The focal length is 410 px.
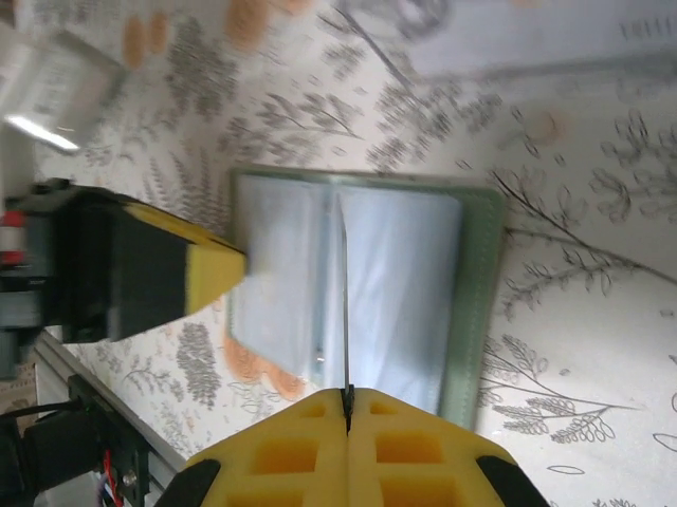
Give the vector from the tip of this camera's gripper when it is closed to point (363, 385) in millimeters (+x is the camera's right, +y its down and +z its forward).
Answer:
(8, 22, 87)

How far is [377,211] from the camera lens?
0.166 metres

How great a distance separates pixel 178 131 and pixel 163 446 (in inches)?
10.22

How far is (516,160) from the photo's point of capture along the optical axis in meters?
0.136

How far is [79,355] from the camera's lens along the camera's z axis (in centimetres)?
48.2

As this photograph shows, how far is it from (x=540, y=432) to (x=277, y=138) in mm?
174

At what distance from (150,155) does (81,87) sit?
153mm

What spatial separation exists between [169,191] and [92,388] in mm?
299

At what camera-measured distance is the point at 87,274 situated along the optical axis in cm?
17.9

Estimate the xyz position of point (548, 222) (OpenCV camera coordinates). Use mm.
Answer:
(66, -10, 131)

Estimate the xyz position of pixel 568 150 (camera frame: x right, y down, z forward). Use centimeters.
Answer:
(7.0, -3.2, 12.6)

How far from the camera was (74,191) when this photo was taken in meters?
0.188

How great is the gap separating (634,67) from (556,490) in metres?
0.134

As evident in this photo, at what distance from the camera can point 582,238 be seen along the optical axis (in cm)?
12.5

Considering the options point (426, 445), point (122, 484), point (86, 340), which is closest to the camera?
point (426, 445)

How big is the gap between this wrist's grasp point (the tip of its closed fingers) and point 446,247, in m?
0.079

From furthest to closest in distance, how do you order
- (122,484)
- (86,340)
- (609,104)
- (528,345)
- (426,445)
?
(122,484), (86,340), (528,345), (609,104), (426,445)

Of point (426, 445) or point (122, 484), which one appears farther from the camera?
point (122, 484)

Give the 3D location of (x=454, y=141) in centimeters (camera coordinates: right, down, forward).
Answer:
(4.1, -4.1, 15.0)

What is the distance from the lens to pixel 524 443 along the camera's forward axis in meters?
0.143

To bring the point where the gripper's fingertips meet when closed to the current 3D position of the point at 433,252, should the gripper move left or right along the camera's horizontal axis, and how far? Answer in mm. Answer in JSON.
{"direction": "right", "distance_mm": 33}

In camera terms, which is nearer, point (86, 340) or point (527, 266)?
point (527, 266)

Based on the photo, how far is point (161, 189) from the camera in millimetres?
305

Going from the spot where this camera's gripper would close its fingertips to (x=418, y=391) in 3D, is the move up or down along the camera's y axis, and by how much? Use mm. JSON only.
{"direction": "down", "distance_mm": 20}

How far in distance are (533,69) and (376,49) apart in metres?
0.066

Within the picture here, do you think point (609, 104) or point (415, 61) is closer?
point (609, 104)

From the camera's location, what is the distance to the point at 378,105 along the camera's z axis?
6.72 inches
